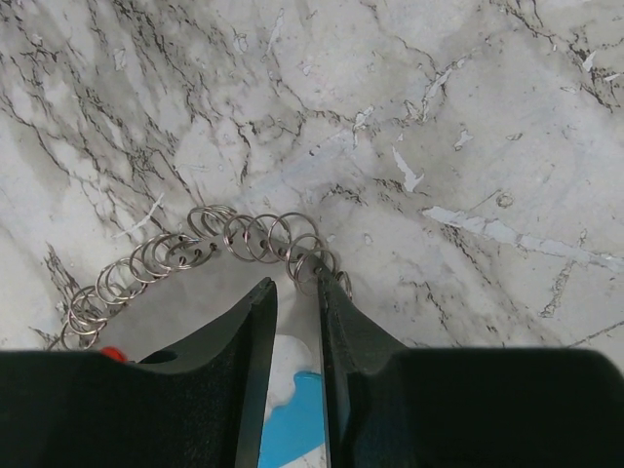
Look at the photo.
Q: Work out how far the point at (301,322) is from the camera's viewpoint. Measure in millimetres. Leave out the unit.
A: 186
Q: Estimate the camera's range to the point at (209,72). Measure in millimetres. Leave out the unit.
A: 183
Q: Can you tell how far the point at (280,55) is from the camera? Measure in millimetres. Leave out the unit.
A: 173
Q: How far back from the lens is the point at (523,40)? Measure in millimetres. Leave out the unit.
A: 146
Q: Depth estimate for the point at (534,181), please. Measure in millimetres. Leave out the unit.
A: 151
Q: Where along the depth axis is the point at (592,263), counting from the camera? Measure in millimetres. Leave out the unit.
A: 150
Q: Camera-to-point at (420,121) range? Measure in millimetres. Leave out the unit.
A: 160
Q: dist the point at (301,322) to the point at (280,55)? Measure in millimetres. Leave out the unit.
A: 125
